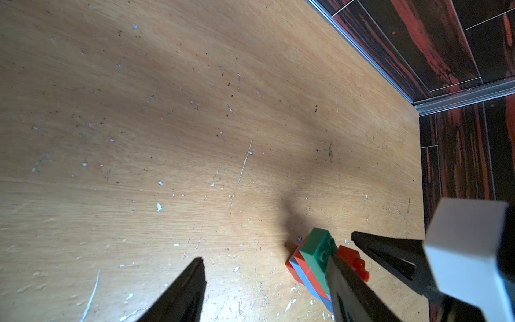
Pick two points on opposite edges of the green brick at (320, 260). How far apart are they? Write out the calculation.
Actual size ≈ 3.3 cm
Edges: (309, 268), (336, 251)
Apparent size = √((336 − 309)² + (268 − 251)²) = 32 px
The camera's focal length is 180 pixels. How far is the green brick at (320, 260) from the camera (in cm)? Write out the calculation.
Distance from the camera = focal length × actual size / apparent size = 180 × 3.3 / 32 = 18.6 cm
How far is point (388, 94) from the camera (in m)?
0.532
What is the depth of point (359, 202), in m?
0.374
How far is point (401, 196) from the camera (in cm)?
51.1
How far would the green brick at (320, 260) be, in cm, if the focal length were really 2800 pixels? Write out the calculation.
Distance from the camera = focal length × actual size / apparent size = 2800 × 3.3 / 32 = 288.8 cm
